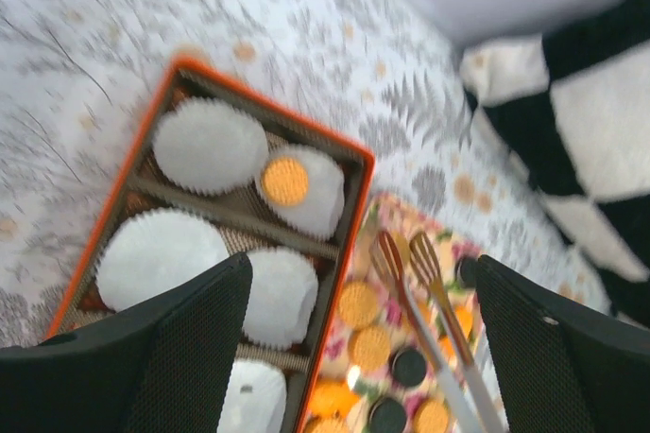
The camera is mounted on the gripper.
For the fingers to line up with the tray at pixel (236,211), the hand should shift 12 cm to the left.
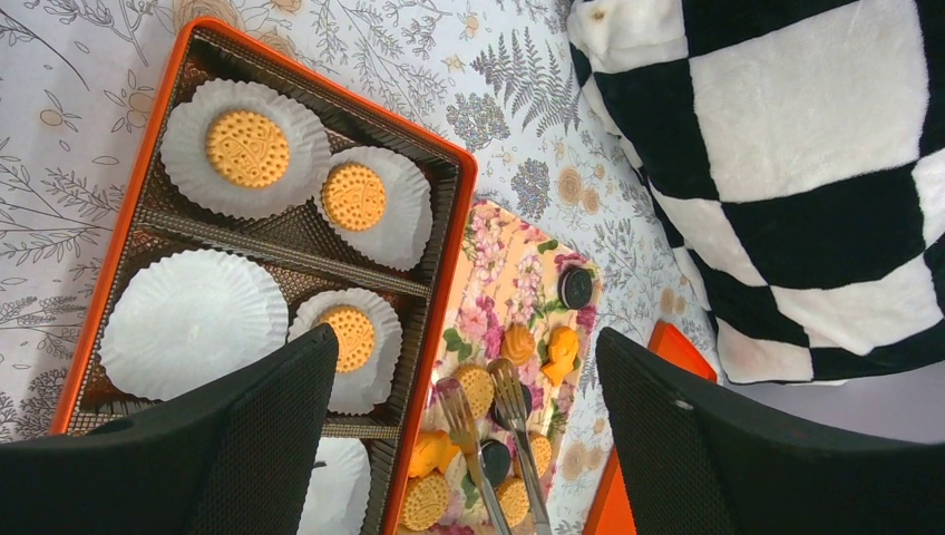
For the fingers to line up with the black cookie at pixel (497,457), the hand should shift 2 cm to the right.
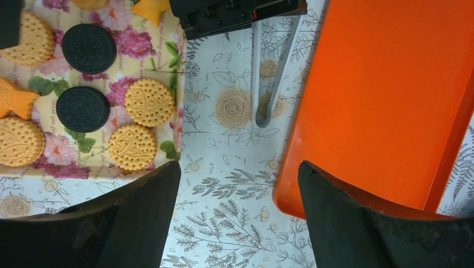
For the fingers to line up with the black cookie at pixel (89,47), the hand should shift 14 cm to the left.
